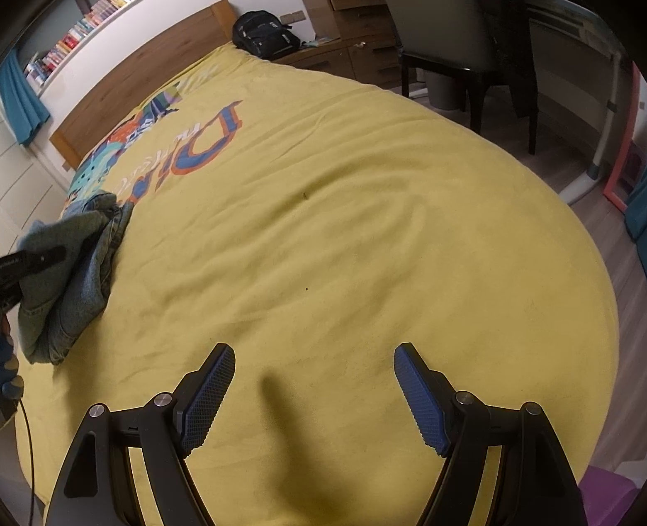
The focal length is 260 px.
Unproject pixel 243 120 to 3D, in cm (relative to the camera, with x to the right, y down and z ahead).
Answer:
(-12.6, -23.0, 35.1)

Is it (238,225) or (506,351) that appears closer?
(506,351)

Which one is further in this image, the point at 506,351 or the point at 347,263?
the point at 347,263

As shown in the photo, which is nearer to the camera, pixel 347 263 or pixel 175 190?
pixel 347 263

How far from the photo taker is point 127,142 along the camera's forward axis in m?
0.844

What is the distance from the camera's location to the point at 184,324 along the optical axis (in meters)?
0.169

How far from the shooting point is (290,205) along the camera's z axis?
0.196 m

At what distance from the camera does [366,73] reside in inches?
50.05

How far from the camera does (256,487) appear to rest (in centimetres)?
9.5

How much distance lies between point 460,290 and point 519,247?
55 mm

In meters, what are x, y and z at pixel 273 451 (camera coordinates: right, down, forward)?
(-0.026, 0.098, 0.106)

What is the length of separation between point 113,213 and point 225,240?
26.3 cm

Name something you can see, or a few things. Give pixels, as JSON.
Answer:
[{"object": "dark chair", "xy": [459, 48]}, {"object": "black backpack", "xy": [263, 31]}, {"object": "wooden headboard", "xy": [148, 77]}]

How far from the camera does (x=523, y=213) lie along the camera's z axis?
13.7 cm

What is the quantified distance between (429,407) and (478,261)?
96mm

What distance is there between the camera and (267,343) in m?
0.141

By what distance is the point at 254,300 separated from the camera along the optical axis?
16.0 cm

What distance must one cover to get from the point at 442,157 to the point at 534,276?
0.124 metres
